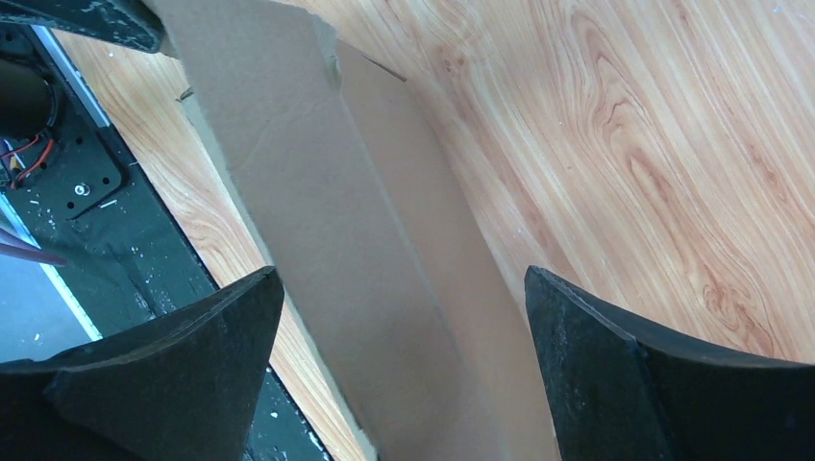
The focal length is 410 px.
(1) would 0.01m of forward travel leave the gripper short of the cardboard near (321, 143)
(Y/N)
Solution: Y
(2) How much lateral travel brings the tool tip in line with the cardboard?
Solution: left by 0.021m
